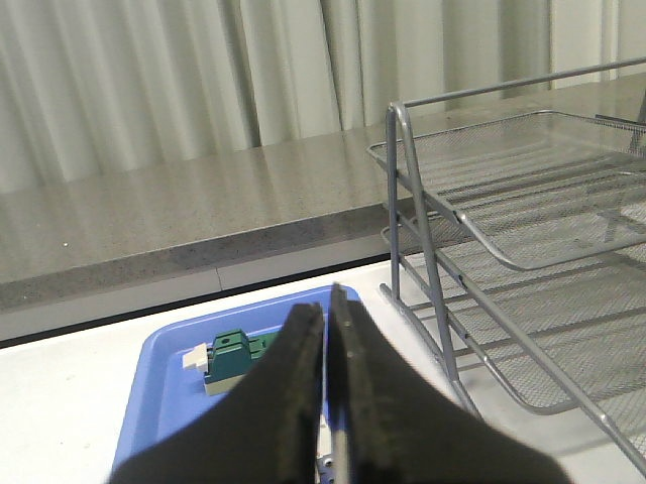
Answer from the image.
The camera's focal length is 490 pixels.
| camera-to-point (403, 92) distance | 1.37 m |
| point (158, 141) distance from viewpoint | 1.30 m |
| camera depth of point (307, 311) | 0.11 m |
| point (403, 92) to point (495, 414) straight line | 1.07 m |
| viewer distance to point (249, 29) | 1.21 m |
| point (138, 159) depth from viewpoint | 1.28 m |
